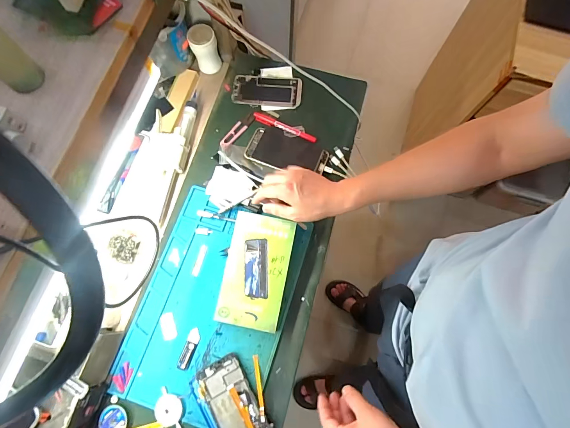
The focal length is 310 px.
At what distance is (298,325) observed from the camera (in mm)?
537

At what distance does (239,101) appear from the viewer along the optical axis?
65.3cm

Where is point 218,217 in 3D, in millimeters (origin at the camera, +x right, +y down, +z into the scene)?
(-125, 7, 585)

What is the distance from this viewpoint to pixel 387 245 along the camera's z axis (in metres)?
1.249

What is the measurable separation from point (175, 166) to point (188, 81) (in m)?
0.205

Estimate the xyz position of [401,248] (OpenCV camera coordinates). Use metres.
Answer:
(0.467, 0.138, 1.247)

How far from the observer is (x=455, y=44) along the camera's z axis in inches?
38.29

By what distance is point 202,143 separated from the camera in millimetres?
631

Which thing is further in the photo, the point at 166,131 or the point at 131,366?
the point at 166,131

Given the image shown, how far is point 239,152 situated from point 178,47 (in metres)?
0.229

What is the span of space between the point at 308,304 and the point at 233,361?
0.156m

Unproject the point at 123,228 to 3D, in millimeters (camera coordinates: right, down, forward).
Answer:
(-302, 27, 581)

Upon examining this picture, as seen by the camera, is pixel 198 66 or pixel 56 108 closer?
pixel 56 108

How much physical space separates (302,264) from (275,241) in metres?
0.070

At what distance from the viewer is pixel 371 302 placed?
1.012 meters

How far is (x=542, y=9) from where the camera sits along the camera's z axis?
2.392 feet

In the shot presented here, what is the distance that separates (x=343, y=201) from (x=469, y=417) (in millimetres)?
285

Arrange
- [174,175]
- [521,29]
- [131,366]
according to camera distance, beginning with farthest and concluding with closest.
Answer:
[521,29] > [174,175] > [131,366]

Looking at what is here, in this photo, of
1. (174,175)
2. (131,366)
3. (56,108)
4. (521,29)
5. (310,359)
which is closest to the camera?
(56,108)

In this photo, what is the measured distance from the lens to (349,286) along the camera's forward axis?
1250 mm

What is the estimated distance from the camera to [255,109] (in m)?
0.660

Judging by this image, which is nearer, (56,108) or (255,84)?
(56,108)
